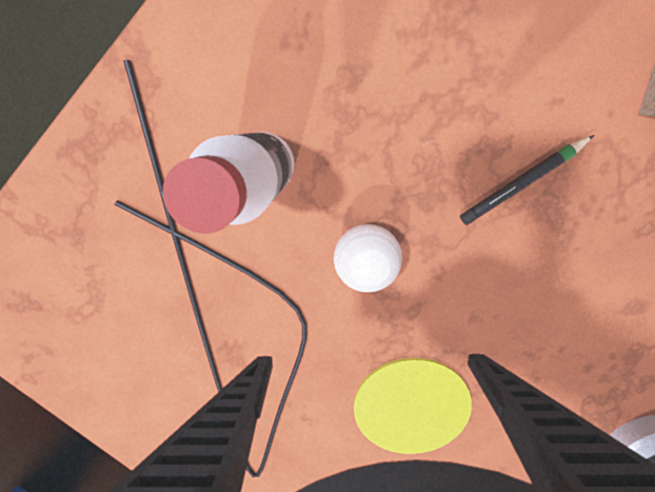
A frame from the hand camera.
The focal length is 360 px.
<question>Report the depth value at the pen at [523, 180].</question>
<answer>The z-distance from the camera to the pen at [523, 180] is 9.9 inches.</answer>
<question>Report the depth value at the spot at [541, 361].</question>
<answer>The z-distance from the camera to the spot at [541, 361] is 12.2 inches.</answer>
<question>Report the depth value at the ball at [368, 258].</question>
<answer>The z-distance from the camera to the ball at [368, 258] is 9.2 inches.</answer>
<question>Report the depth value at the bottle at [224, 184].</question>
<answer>The z-distance from the camera to the bottle at [224, 184] is 5.5 inches.</answer>
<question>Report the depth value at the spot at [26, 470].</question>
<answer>The z-distance from the camera to the spot at [26, 470] is 63.6 inches.</answer>
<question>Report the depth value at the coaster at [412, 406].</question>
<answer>The z-distance from the camera to the coaster at [412, 406] is 12.7 inches.</answer>
